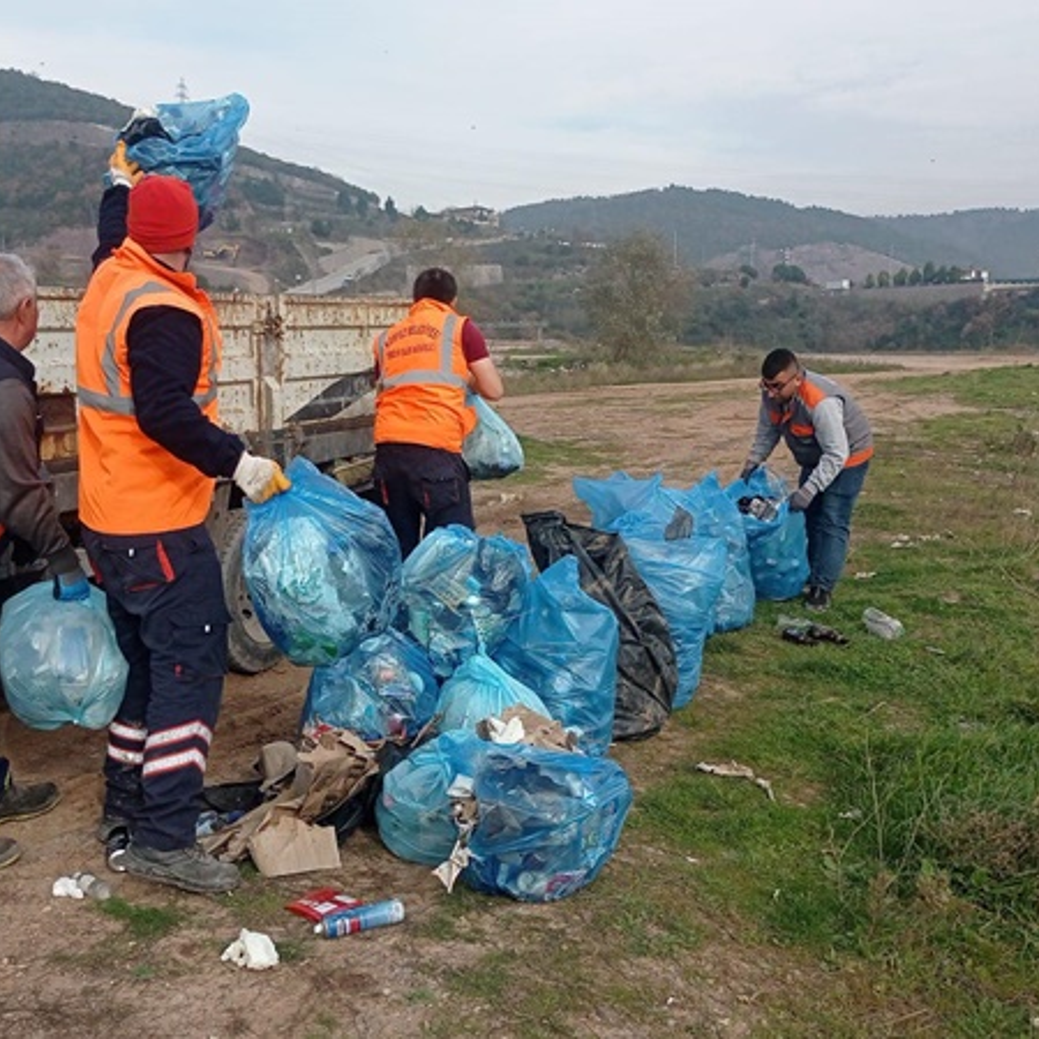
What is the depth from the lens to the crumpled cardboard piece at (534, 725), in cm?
353.1
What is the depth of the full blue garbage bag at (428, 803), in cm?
334.6
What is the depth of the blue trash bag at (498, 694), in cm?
370.7
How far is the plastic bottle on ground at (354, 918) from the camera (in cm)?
303.3
